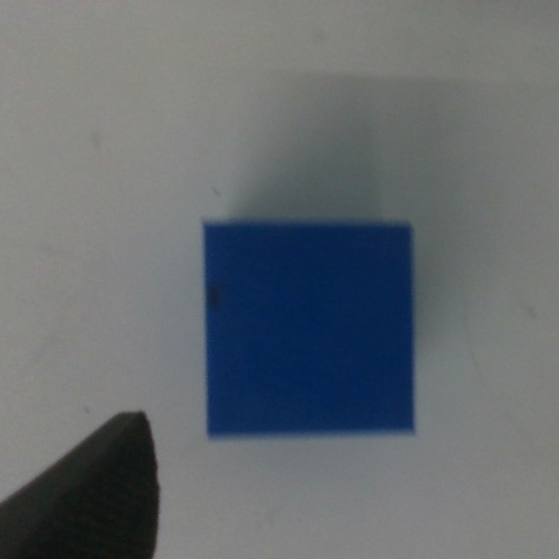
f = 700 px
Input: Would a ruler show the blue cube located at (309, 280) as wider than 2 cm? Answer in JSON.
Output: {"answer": true}
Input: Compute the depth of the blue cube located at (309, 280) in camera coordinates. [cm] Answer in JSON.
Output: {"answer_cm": 16.6}
